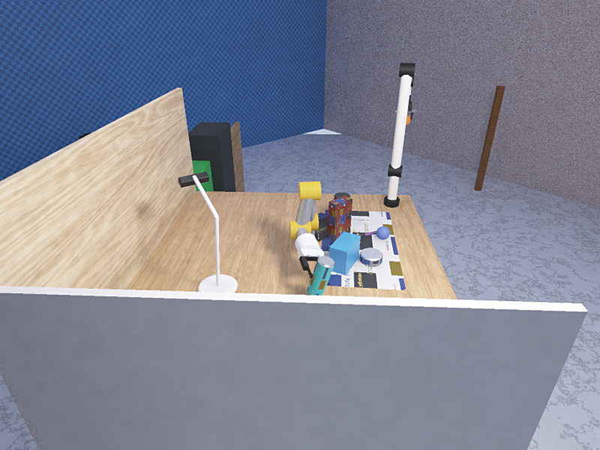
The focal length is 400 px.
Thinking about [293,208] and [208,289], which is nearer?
[208,289]

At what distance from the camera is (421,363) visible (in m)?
0.764

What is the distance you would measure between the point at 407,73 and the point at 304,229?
0.804m

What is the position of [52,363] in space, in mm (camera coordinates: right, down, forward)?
(-509, 285, 819)

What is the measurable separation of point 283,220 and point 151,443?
1044 mm

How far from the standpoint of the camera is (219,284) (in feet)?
4.353

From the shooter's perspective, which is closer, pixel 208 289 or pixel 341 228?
pixel 208 289

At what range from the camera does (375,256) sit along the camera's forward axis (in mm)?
1452

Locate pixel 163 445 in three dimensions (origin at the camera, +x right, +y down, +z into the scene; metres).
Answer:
(-0.319, 0.516, 0.932)

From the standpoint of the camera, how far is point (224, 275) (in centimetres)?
138.2

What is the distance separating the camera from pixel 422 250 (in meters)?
1.553

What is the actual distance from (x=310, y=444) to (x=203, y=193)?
28.63 inches

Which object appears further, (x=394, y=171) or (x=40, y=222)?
(x=394, y=171)

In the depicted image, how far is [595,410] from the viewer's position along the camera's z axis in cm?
184.2

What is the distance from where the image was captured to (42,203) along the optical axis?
932 millimetres

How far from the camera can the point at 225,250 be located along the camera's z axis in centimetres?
155.8

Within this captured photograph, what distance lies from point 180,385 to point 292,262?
0.721 metres
